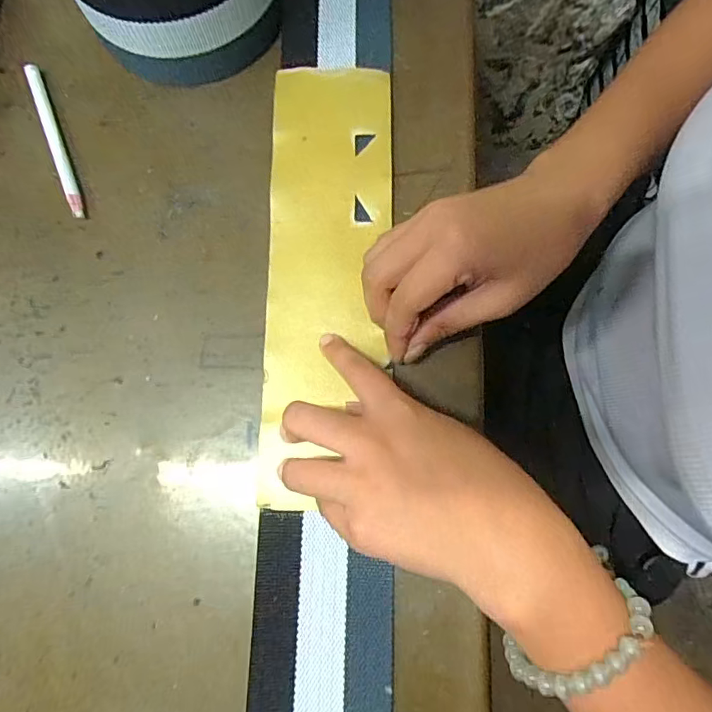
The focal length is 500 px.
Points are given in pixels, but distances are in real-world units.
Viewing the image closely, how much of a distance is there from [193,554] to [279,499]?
0.056 meters

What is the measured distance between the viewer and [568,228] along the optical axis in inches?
9.71

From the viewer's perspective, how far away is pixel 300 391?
0.963ft

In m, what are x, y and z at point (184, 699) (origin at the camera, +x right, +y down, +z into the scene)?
(-0.090, 0.179, 0.261)

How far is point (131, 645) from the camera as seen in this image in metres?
0.268

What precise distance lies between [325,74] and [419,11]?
0.084 meters

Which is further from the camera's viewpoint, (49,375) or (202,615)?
(49,375)

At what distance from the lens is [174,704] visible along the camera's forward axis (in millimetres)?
261

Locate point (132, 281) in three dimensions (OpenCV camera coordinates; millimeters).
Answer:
(-140, -47, 314)

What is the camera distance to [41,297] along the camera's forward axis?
31.3 cm

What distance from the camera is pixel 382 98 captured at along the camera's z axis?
0.328 meters

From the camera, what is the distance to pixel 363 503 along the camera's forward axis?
8.31 inches

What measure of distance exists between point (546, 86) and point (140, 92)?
515 mm

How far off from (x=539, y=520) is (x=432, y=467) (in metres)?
0.046

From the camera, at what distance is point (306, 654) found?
265 millimetres

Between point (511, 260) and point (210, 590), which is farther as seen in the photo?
point (210, 590)

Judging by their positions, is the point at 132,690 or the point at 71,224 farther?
the point at 71,224

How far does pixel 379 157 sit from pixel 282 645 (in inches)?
11.46

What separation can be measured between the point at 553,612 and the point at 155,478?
215mm

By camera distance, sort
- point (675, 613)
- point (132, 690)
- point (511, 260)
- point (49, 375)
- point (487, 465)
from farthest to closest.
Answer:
point (675, 613), point (49, 375), point (132, 690), point (511, 260), point (487, 465)

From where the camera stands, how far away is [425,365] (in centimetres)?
29.3

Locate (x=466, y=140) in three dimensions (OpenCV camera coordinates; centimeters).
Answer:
(7.2, -14.1, 32.6)

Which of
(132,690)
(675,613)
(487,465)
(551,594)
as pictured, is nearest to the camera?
(551,594)
